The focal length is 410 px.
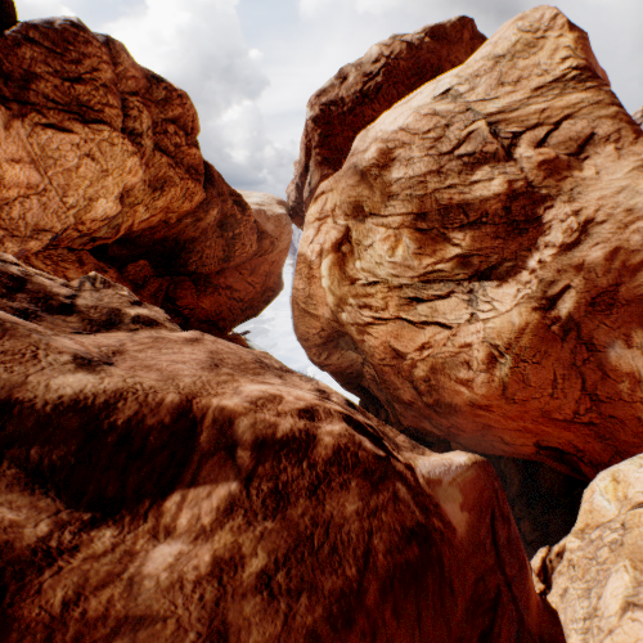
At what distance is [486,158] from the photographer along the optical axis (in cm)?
2276

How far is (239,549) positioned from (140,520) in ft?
3.52

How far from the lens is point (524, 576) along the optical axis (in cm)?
804

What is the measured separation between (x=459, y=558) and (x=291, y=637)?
2709mm

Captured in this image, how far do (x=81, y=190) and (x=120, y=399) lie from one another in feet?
83.4

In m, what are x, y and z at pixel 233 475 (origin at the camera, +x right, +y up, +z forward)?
(-1.02, -1.80, 4.91)

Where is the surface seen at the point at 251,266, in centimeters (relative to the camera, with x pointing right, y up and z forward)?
(-751, 599, 4540)

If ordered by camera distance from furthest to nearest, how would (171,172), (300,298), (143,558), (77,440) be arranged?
(171,172), (300,298), (77,440), (143,558)

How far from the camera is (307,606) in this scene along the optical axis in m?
4.08

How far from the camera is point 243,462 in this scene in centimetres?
500

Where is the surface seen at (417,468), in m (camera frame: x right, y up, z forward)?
(1.44, -2.18, 6.06)

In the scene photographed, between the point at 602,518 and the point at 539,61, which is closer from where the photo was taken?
the point at 602,518

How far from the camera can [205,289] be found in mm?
42271

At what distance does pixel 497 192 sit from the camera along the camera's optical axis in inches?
842

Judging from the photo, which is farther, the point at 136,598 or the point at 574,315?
the point at 574,315

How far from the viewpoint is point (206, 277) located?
42027 millimetres

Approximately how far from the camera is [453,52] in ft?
149

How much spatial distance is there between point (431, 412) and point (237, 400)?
1966cm

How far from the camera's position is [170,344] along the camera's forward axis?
7456 millimetres

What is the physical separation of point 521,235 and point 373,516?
20339 mm

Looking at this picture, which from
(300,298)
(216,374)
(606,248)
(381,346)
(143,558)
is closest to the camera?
(143,558)

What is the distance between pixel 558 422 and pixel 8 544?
21.8 meters

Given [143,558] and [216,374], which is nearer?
[143,558]
